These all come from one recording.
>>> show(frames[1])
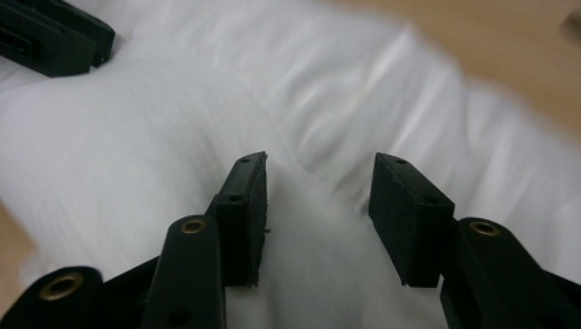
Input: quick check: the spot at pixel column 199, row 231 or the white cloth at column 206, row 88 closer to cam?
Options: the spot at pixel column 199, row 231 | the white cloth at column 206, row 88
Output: the spot at pixel column 199, row 231
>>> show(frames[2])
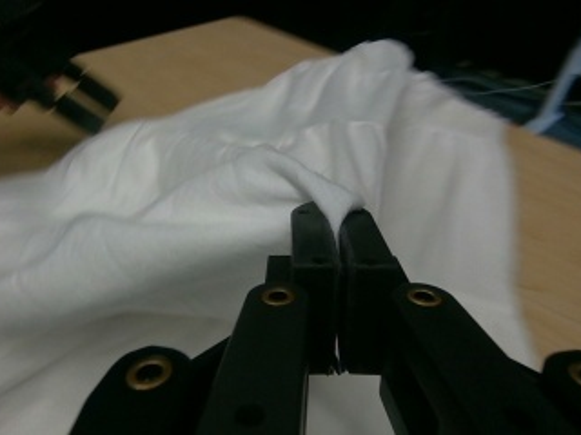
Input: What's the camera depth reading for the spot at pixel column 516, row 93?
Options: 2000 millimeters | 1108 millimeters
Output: 2000 millimeters
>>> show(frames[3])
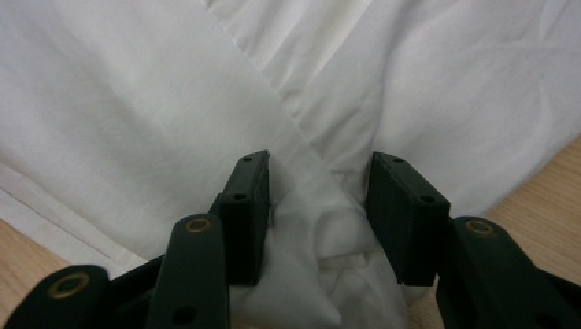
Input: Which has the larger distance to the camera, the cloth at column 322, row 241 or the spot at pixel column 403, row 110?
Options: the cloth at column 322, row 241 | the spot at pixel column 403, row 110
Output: the spot at pixel column 403, row 110
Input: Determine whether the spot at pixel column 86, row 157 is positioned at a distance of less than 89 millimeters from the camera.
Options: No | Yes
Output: No
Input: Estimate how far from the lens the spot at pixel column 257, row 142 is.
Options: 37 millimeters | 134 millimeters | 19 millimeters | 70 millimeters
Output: 134 millimeters
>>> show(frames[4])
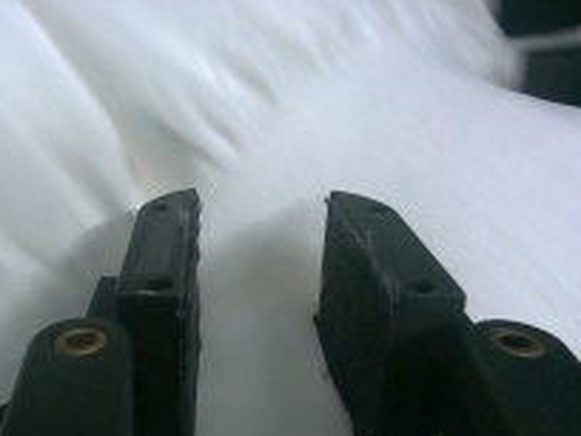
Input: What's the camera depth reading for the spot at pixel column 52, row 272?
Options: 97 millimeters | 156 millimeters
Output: 156 millimeters
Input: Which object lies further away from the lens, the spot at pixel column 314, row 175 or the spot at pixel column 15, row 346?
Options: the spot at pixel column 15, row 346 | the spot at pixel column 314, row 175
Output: the spot at pixel column 314, row 175
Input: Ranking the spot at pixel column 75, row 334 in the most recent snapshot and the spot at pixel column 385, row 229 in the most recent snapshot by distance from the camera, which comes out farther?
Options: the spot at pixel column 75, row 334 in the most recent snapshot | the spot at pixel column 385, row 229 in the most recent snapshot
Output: the spot at pixel column 385, row 229 in the most recent snapshot
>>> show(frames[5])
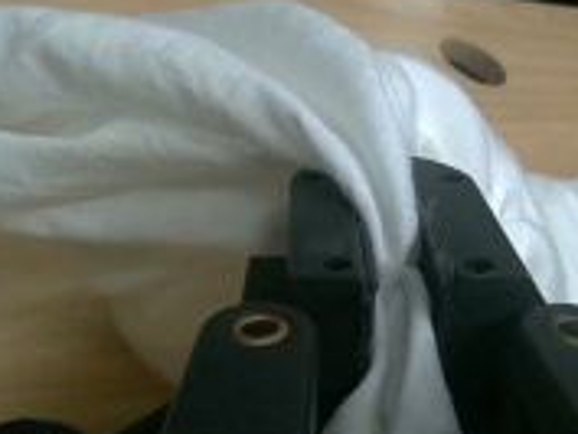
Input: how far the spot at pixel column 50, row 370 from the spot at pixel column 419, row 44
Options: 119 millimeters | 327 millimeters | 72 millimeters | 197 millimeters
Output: 327 millimeters
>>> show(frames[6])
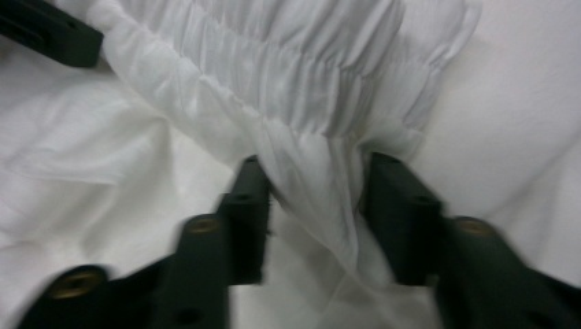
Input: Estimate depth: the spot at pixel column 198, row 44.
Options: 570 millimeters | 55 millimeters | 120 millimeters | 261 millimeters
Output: 120 millimeters
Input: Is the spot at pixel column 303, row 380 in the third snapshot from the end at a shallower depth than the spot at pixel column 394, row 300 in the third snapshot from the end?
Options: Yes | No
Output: No
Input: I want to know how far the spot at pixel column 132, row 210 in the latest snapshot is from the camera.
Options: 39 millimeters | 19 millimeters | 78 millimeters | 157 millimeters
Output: 157 millimeters
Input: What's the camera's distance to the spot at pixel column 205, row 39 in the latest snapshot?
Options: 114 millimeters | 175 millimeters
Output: 114 millimeters
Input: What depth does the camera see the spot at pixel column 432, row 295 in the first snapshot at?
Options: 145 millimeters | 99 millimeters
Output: 145 millimeters
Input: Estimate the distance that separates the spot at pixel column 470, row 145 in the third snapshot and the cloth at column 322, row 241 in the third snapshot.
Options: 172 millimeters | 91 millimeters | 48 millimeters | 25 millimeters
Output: 91 millimeters
